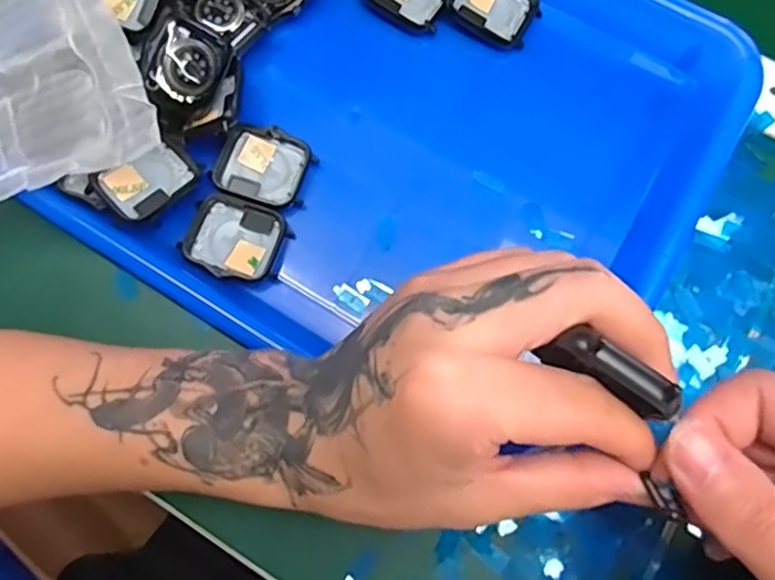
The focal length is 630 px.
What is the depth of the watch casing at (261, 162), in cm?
31.6
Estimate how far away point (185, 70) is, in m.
0.294
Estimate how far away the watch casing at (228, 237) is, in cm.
30.6
